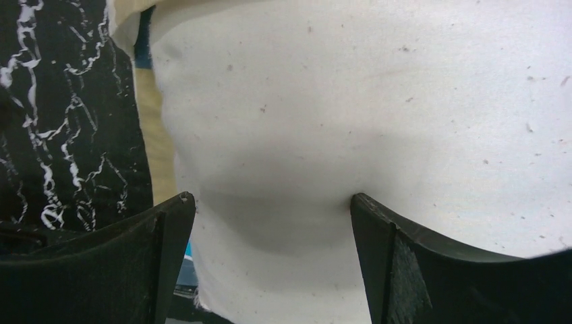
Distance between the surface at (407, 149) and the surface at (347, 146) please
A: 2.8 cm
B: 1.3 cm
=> A
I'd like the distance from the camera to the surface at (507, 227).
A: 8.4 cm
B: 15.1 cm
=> B
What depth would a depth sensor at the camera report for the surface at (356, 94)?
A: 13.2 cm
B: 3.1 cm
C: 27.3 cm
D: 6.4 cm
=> A
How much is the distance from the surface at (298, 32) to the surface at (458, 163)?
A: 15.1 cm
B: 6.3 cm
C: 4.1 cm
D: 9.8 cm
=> D
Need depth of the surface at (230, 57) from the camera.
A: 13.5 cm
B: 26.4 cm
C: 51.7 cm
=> A
